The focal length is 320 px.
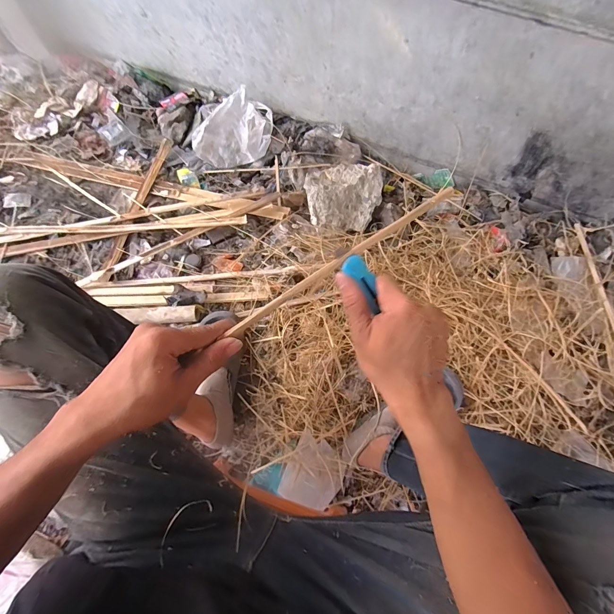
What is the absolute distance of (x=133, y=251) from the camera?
89.9cm

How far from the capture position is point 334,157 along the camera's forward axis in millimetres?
1014

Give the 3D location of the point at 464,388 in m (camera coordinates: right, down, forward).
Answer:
(0.376, 0.194, 0.769)

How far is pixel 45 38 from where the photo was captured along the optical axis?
3.742ft

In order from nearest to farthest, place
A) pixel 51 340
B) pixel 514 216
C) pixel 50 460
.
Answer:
pixel 50 460 → pixel 51 340 → pixel 514 216

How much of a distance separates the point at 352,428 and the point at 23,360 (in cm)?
62.7

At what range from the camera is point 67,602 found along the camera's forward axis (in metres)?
0.339

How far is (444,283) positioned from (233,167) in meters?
0.736

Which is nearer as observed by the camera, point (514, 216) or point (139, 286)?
point (139, 286)

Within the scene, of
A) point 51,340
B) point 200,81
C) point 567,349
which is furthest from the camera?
point 200,81

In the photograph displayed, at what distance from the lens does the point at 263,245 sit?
0.943 metres

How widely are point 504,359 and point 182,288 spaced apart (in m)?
0.828

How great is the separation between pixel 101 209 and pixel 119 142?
0.866 ft

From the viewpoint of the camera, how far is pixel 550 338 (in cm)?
82.3

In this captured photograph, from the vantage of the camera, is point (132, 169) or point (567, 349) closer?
point (567, 349)

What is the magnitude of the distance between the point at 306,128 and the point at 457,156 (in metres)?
0.464

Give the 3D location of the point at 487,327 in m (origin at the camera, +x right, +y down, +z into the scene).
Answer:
(0.465, 0.053, 0.832)

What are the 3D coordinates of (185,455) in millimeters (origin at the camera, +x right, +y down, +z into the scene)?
(-157, 192, 418)

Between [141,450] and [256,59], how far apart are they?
104.0cm

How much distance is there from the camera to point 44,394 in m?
0.355

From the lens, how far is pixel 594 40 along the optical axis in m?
0.628

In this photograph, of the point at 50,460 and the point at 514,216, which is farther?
the point at 514,216

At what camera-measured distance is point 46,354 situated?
1.182 feet
